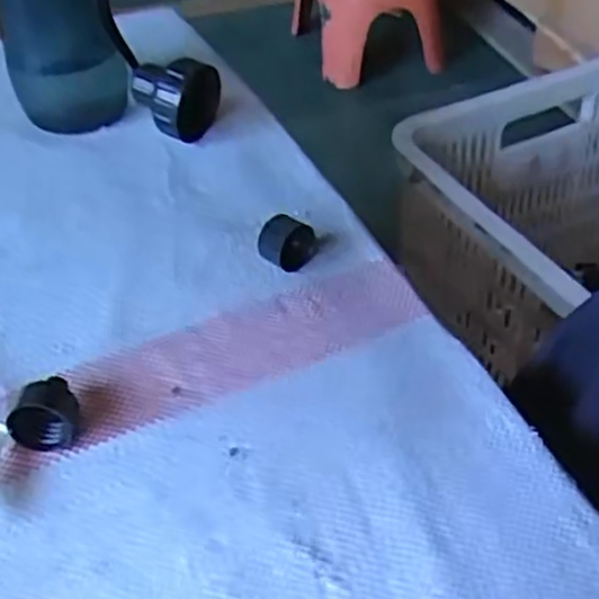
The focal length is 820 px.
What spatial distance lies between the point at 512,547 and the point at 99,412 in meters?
0.220

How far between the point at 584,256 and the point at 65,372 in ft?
2.892

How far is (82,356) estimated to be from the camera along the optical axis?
0.463 metres

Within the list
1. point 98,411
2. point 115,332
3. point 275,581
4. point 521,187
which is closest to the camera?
point 275,581

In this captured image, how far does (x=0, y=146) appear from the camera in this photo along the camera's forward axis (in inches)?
25.87

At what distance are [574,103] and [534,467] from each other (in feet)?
2.324

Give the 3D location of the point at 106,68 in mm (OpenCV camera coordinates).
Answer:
(-144, -173, 632)

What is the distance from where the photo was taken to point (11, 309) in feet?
1.652

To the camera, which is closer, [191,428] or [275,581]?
[275,581]

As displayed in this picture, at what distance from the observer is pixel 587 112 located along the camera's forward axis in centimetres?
100.8

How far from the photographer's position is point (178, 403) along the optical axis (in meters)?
0.434

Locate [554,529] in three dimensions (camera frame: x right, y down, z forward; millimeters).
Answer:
(116, 105, 365)

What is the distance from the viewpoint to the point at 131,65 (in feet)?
2.084

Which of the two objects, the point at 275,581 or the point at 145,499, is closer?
the point at 275,581

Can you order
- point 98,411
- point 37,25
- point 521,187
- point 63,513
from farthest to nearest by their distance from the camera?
point 521,187
point 37,25
point 98,411
point 63,513

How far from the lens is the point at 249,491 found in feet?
1.275

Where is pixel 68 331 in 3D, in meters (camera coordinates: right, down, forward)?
(-0.135, 0.019, 0.483)

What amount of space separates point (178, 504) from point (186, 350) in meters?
0.103

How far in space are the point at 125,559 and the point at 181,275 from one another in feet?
0.673

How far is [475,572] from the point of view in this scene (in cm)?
35.0

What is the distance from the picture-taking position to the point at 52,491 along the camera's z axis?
0.397 meters

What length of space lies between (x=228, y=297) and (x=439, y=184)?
1.172ft

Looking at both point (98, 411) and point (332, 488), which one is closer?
point (332, 488)
